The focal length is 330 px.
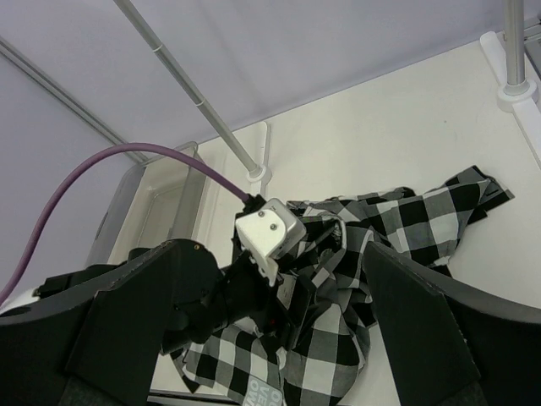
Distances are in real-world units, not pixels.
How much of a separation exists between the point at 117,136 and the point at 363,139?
83.3 cm

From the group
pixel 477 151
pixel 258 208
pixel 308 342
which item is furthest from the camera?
pixel 477 151

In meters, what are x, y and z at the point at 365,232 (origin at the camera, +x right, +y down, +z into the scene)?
(0.137, 0.038, 0.495)

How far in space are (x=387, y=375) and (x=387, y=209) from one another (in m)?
0.251

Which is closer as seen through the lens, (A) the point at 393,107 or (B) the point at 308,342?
(B) the point at 308,342

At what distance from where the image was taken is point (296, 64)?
2.731ft

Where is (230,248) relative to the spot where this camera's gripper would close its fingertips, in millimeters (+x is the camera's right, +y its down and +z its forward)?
(-96, 75, 600)

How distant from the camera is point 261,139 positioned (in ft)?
2.928

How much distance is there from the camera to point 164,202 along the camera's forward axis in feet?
3.262

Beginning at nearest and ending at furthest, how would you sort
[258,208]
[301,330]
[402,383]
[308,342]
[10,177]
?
[402,383] < [258,208] < [301,330] < [308,342] < [10,177]

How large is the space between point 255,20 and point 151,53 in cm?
29.2

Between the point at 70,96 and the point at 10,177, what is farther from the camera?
the point at 70,96

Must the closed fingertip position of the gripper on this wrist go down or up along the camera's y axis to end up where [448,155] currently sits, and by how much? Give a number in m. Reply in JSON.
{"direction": "up", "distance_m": 0.113}

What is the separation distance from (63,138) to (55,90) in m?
0.137

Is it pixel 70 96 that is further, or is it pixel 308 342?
pixel 70 96

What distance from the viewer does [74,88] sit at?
38.03 inches

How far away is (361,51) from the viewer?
2.576ft

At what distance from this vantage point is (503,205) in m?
0.502

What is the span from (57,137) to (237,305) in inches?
36.45

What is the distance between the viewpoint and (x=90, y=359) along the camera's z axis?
0.081 m

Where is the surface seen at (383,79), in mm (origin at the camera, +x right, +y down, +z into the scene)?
(265, -307, 797)

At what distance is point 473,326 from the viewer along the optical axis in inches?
2.77

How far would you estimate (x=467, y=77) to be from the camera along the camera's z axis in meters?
0.672

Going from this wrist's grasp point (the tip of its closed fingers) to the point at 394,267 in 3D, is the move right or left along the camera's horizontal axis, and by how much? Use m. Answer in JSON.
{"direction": "right", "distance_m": 0.044}

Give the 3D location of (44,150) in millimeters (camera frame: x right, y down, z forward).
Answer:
(-646, -159, 921)

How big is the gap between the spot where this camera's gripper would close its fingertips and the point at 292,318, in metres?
0.214

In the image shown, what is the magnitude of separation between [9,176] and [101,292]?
3.203ft
